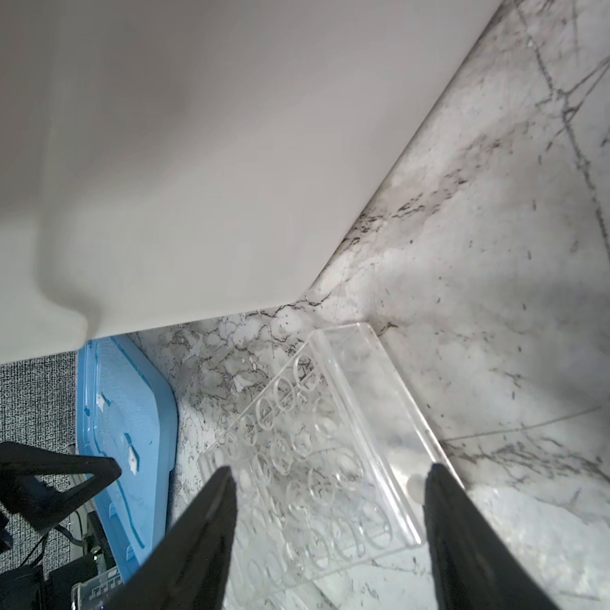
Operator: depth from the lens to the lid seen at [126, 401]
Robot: About 16.2 inches
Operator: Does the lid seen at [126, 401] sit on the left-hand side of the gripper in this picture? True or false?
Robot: True
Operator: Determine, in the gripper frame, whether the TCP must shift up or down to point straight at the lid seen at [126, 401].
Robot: Down
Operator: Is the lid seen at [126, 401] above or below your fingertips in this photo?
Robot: Above
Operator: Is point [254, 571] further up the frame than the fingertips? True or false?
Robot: False
